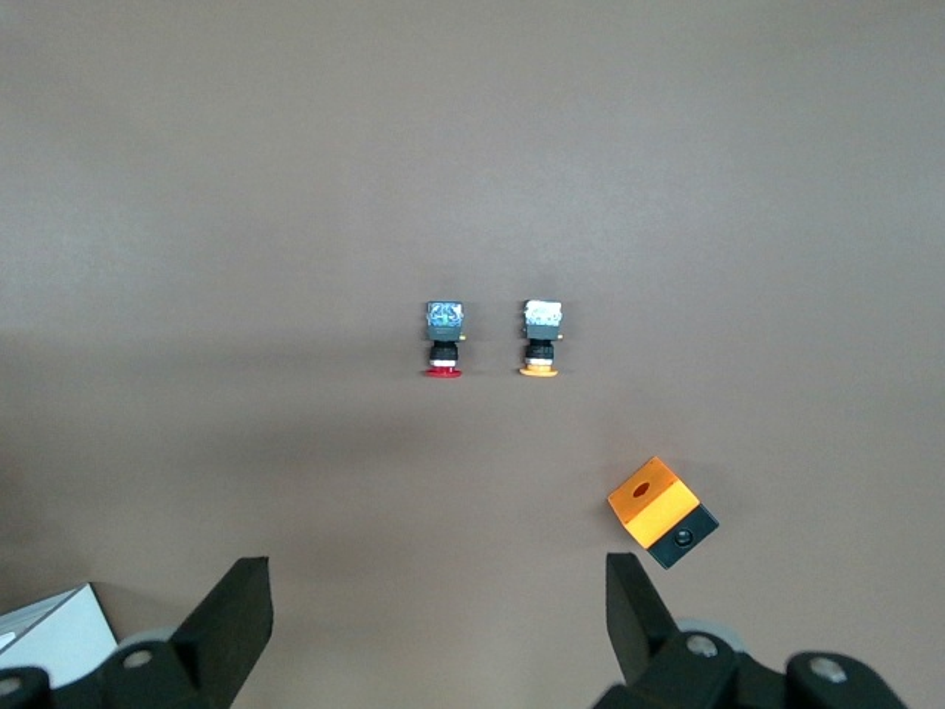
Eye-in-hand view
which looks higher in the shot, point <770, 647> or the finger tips The finger tips
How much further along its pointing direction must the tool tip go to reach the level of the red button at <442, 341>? 42.9 centimetres
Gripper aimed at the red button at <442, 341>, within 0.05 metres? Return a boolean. True
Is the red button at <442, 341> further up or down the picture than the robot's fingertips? Up
